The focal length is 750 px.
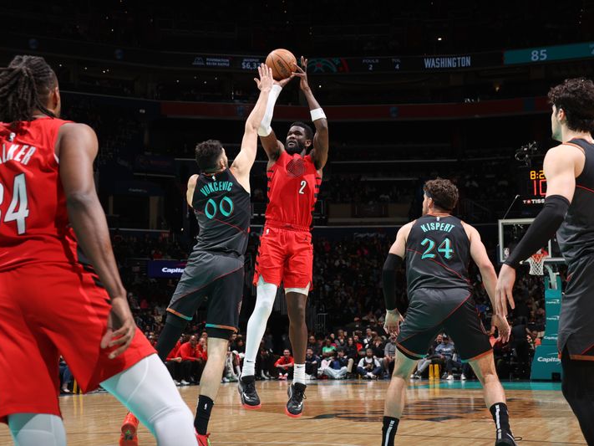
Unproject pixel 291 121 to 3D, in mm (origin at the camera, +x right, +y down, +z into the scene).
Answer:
(-232, -4687, 34908)

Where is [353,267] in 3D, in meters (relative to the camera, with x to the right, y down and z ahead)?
(2.27, 1.77, 30.05)

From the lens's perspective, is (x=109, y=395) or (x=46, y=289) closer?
(x=46, y=289)

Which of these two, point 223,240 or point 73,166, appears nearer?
point 73,166

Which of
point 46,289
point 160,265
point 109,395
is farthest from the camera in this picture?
point 160,265

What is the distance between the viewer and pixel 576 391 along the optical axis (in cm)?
349

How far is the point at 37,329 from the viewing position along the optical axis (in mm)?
2594

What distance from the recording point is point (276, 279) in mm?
7005

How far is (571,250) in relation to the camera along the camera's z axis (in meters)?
3.74

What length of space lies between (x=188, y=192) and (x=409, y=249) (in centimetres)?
199

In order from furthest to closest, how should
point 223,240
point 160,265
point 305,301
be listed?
1. point 160,265
2. point 305,301
3. point 223,240

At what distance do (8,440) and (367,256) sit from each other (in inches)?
966

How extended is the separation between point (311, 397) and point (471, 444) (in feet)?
21.4

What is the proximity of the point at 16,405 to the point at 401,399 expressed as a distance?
2994 mm

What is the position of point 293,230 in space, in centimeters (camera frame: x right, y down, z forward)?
(-3, 7, 718)

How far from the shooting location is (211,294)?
18.9ft

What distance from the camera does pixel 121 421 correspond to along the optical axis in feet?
28.4

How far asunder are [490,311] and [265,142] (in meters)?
18.3

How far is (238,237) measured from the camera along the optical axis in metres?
5.97

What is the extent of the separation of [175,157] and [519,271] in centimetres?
1588

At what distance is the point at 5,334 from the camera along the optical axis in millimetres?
2581

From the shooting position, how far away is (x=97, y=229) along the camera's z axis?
259cm

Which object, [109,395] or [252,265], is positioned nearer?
[109,395]
